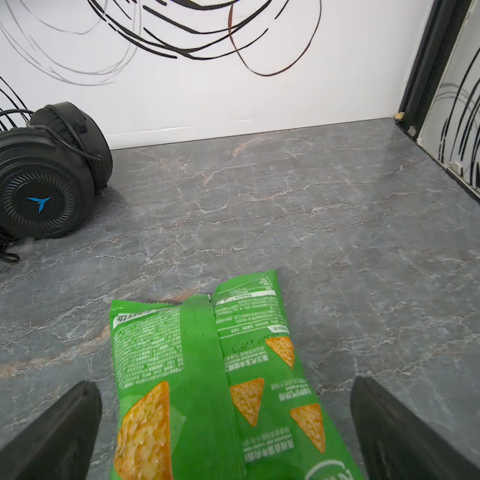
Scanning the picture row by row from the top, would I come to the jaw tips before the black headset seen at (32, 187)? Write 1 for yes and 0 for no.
0
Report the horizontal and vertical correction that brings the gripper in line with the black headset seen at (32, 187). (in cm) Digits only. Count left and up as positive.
17.6, 1.5
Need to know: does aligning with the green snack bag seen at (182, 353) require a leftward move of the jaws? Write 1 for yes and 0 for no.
1
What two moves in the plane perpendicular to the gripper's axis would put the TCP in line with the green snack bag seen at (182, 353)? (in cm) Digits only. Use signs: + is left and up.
2.3, -3.5
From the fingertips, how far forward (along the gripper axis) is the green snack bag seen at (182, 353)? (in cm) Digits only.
4.7
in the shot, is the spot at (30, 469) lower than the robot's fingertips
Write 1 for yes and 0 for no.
1
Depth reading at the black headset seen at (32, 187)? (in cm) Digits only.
25.0
